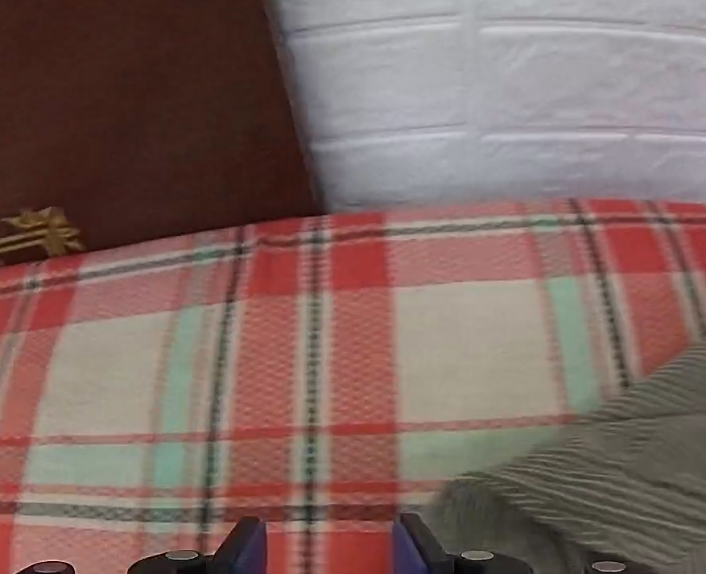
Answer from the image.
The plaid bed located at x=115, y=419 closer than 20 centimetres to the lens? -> No
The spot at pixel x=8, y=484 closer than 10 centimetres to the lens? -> No
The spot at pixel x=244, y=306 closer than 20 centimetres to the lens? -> No
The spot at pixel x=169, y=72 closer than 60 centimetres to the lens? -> Yes
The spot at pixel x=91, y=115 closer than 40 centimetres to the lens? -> Yes
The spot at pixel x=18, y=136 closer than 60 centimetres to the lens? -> Yes
